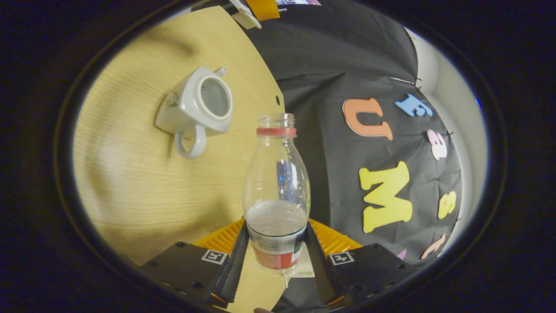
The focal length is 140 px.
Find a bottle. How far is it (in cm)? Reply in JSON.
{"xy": [276, 197], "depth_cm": 9.4}
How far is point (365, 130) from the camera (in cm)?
63.0
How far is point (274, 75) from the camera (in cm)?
85.9
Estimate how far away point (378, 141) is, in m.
0.593
